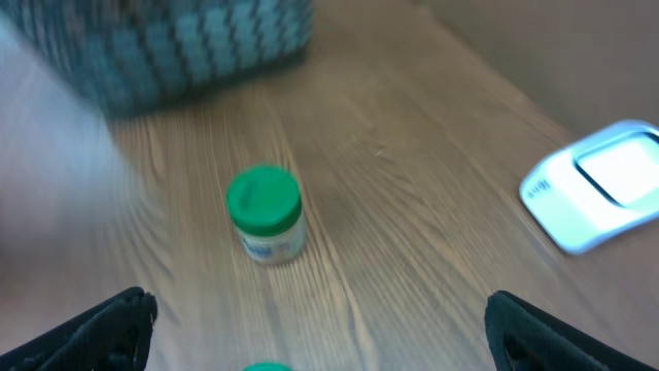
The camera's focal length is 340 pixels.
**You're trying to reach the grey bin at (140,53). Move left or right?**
Left

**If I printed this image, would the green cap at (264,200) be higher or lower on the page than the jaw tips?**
Higher

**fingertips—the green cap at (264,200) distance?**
Approx. 8.1 inches

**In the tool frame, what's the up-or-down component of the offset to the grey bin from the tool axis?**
Up 1.9 inches

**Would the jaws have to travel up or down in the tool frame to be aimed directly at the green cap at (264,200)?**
Down

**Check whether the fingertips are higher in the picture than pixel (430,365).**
Yes

